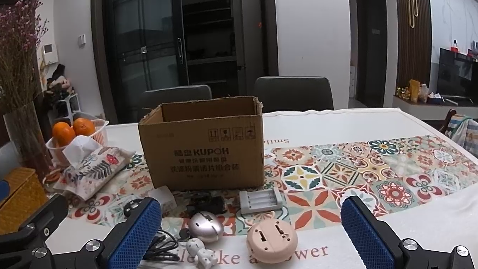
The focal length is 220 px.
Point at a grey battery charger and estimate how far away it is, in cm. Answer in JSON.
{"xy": [260, 200], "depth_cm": 38.7}
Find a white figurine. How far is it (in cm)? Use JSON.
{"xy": [203, 257], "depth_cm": 26.1}
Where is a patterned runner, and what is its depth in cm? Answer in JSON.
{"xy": [371, 172], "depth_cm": 44.1}
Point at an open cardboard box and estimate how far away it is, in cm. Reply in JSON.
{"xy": [205, 150], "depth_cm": 39.2}
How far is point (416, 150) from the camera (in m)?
0.50
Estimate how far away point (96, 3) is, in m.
1.28
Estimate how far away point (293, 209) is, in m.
0.37
